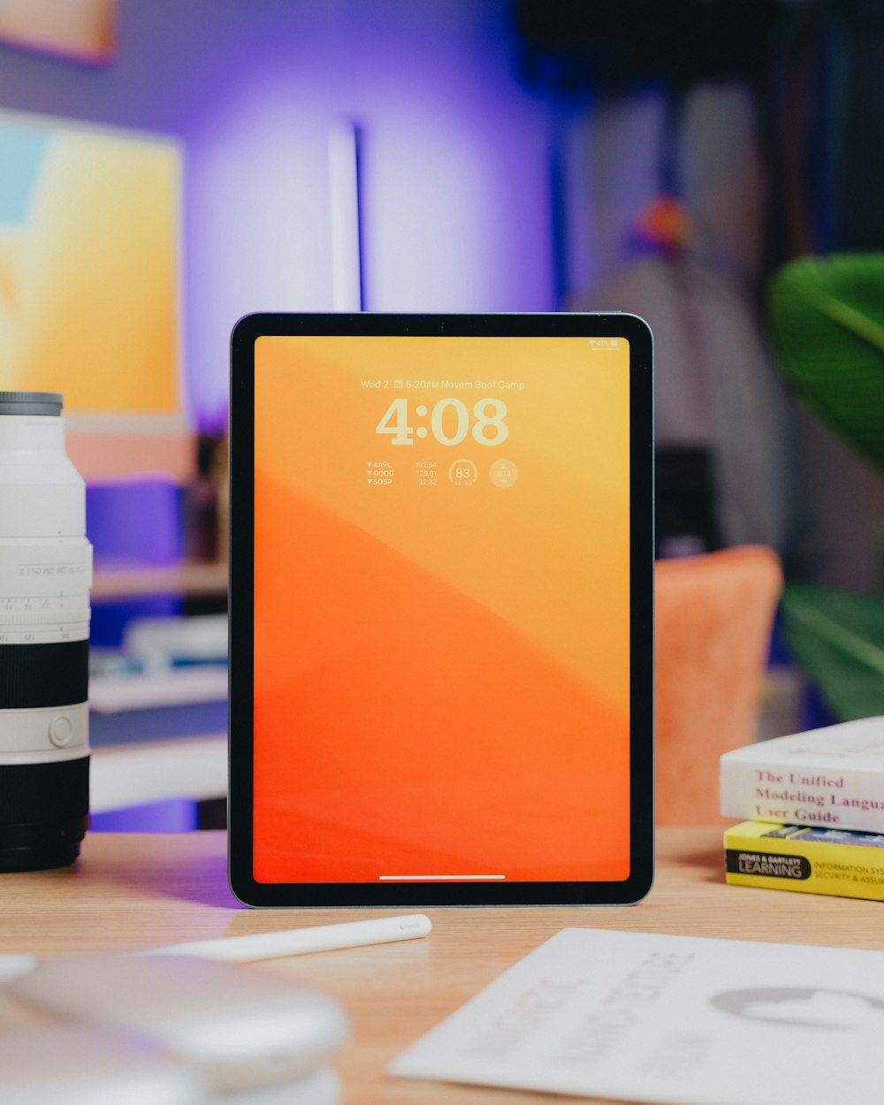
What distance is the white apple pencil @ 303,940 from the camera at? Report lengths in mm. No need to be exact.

approx. 776 millimetres

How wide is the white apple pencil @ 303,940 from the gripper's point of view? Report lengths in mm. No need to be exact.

approx. 10 millimetres

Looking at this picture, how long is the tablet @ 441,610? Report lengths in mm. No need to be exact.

approx. 257 millimetres

